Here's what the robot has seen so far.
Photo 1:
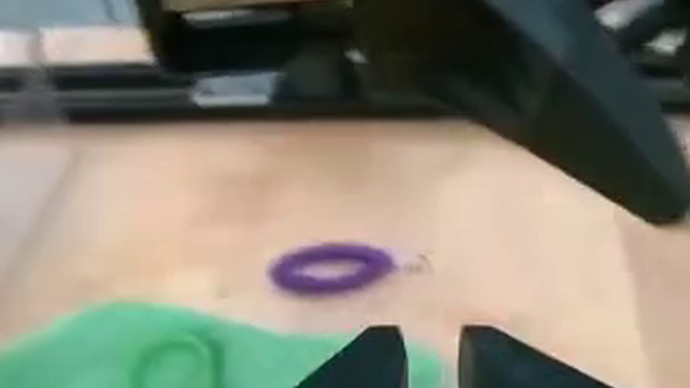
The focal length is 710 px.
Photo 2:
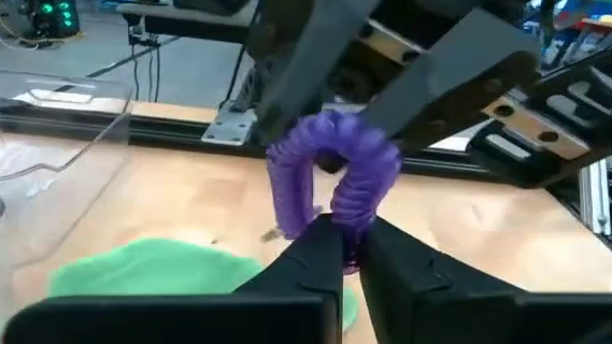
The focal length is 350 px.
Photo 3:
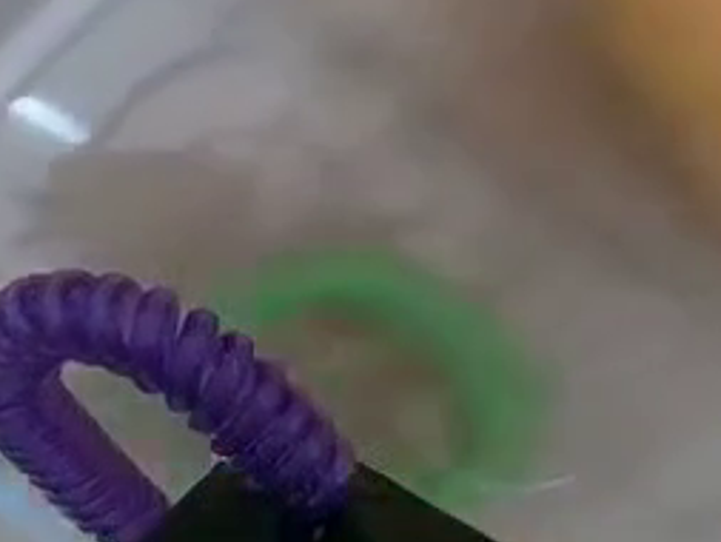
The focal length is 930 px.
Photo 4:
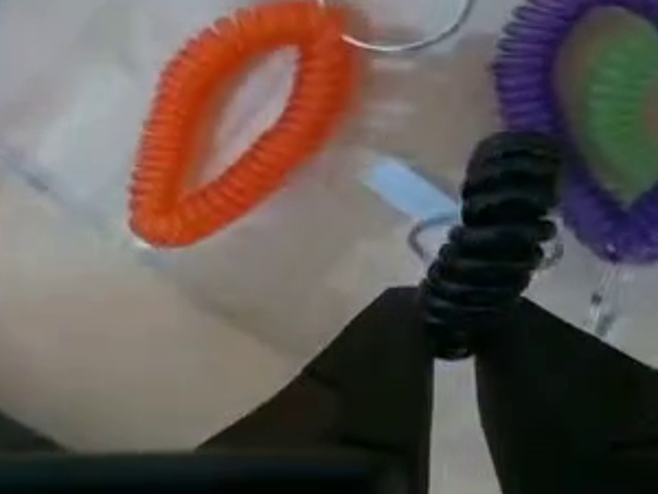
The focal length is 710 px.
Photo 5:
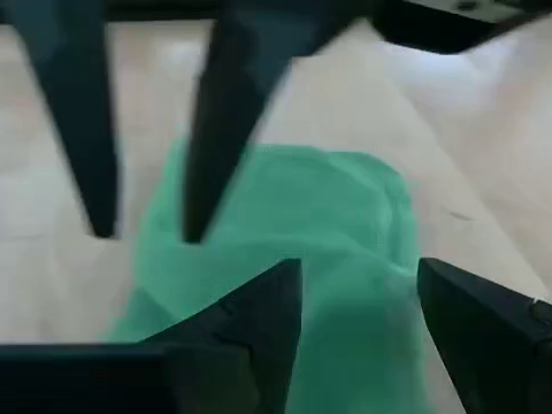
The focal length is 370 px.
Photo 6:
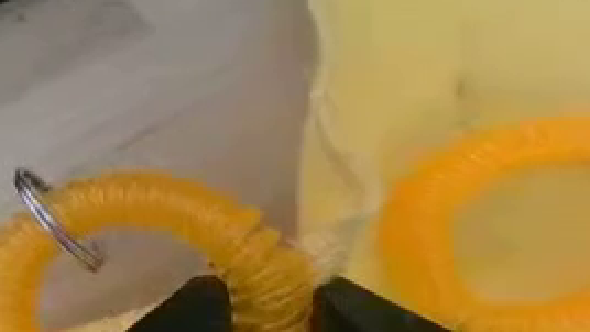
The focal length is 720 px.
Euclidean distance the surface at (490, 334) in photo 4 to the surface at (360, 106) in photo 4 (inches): 1.7
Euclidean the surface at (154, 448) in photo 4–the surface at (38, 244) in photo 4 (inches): 2.0
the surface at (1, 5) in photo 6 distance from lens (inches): 4.7
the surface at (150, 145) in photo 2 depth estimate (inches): 18.0
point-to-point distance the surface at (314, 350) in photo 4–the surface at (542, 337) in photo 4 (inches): 2.5
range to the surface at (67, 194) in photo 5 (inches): 6.5
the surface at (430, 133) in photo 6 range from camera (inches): 4.9
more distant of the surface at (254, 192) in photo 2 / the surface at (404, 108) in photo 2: surface at (254, 192) in photo 2
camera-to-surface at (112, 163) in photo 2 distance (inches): 15.8
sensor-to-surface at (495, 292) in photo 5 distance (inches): 2.8
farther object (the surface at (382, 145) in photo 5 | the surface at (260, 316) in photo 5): surface at (382, 145) in photo 5
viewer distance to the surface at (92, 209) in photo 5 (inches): 2.6
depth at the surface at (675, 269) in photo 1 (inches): 14.9
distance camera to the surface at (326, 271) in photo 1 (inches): 15.6
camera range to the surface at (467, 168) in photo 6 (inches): 4.8
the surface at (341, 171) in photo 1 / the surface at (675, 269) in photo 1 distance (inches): 8.1
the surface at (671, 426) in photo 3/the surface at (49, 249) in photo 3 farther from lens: surface at (671, 426) in photo 3
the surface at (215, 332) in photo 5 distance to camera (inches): 2.4
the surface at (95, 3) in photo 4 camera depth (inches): 4.6
